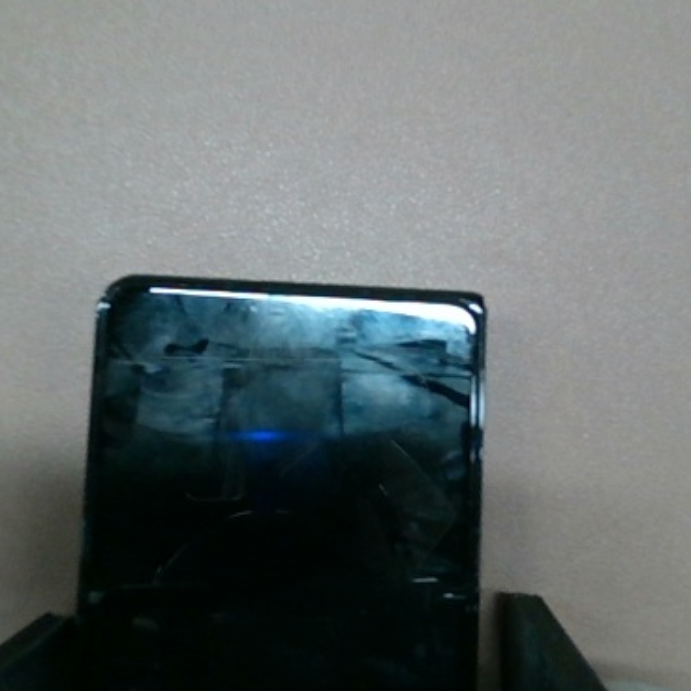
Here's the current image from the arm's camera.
The gripper tips — how far from the small black phone @ 282,560? Round it. Tell me briefly.

roughly 6 centimetres

